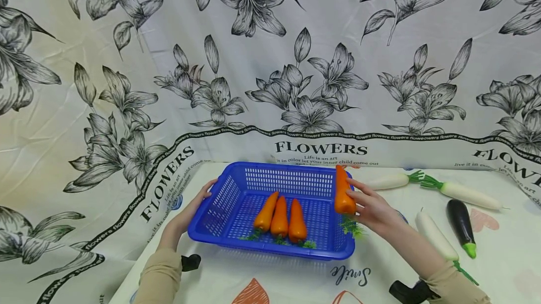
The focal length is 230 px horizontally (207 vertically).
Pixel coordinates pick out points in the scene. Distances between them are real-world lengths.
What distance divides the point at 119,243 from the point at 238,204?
27.8cm

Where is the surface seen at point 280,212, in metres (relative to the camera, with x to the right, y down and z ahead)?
(0.027, 0.174, 0.603)

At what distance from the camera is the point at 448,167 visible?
710 millimetres

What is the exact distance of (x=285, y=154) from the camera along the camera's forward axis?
0.792 meters

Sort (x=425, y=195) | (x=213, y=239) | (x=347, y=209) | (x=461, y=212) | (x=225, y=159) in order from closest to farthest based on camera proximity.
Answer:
(x=347, y=209), (x=213, y=239), (x=461, y=212), (x=425, y=195), (x=225, y=159)

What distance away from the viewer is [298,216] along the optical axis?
576 mm

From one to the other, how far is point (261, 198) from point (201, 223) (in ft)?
0.671

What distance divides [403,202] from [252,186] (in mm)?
432

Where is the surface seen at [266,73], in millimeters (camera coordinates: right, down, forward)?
(-10, -225, 606)

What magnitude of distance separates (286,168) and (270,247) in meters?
0.255

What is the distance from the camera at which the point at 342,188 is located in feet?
1.535

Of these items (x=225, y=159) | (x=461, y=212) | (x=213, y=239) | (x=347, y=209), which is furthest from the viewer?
(x=225, y=159)

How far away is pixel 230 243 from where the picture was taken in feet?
1.530

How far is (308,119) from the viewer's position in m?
0.670

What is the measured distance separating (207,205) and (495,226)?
0.711 meters

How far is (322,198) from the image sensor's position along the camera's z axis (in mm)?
661

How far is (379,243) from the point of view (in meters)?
0.513

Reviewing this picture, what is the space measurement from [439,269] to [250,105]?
1.935ft

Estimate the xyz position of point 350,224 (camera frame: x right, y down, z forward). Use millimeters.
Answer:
(139, 140, 392)

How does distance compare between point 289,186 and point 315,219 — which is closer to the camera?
point 315,219

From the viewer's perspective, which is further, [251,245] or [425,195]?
[425,195]

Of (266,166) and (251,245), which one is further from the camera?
(266,166)

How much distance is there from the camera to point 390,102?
0.587 m
